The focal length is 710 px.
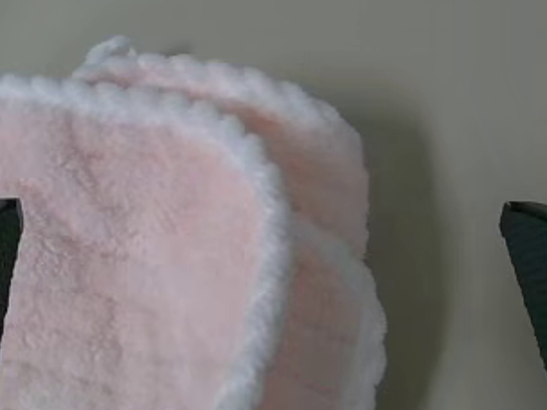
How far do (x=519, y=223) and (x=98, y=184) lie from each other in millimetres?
109

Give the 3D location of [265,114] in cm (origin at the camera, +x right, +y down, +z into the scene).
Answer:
(-0.2, -2.2, 17.0)

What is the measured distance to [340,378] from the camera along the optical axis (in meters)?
0.154

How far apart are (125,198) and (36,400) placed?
5.7 cm

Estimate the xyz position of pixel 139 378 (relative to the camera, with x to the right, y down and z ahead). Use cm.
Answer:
(-3.3, 4.2, 17.4)

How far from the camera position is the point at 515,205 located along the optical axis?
4.22 inches

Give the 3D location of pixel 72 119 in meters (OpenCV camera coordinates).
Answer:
(-0.051, -0.022, 0.176)

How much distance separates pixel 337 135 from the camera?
170 mm

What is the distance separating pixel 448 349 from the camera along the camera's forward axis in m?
0.173

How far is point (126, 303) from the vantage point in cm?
18.0

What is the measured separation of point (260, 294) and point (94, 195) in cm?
6.0

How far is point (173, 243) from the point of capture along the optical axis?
0.177 meters

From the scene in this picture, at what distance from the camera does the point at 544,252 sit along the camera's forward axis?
0.097 meters

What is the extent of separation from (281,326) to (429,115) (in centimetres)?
8.8

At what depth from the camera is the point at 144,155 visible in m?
0.174

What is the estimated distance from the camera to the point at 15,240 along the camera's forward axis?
3.86 inches
